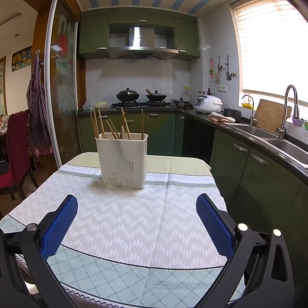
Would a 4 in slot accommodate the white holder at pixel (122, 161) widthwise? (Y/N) N
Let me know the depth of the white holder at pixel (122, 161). Looks like 40 cm.
